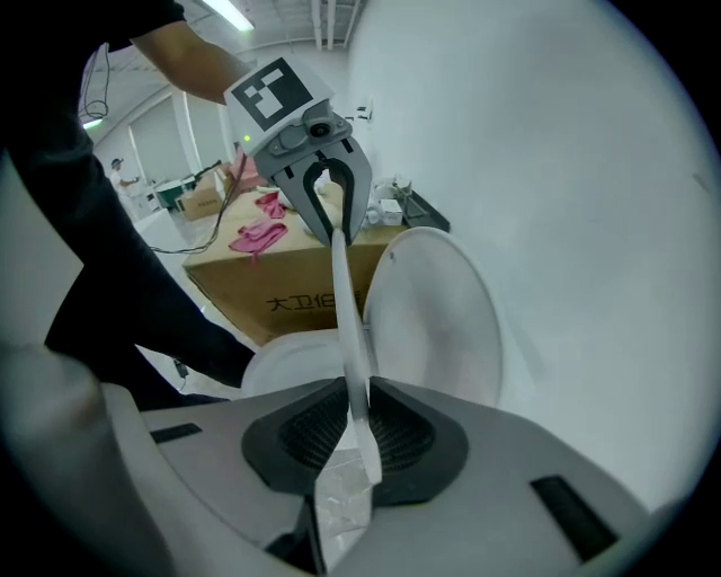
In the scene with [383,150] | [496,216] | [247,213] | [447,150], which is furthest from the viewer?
[383,150]

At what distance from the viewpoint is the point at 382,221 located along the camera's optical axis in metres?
0.541

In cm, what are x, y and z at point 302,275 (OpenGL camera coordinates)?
(-18.5, 4.3, -51.9)

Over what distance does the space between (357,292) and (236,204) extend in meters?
0.731

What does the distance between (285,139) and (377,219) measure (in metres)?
0.426

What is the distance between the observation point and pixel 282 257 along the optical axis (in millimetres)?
460

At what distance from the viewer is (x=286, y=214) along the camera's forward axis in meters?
0.581

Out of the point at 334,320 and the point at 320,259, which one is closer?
the point at 320,259

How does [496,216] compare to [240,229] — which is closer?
[496,216]

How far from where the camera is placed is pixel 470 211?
0.375m

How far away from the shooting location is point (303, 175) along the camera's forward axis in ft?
0.484

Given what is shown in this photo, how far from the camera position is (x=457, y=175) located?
1.265 feet

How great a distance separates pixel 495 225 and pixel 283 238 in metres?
0.565

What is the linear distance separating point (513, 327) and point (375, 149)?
4.493ft

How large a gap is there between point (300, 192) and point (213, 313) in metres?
1.377

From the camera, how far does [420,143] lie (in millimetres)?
517

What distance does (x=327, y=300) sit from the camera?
619 millimetres

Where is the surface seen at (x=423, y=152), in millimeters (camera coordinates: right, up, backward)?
(232, 514, -518)

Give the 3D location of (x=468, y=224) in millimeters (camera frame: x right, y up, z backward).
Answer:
(284, 172, -394)

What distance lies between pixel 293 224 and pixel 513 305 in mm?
657

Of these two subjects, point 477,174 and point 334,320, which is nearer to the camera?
point 477,174

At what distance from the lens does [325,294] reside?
1.957 ft

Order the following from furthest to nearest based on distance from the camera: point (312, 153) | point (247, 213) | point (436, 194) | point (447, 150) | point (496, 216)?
point (247, 213) → point (436, 194) → point (447, 150) → point (496, 216) → point (312, 153)
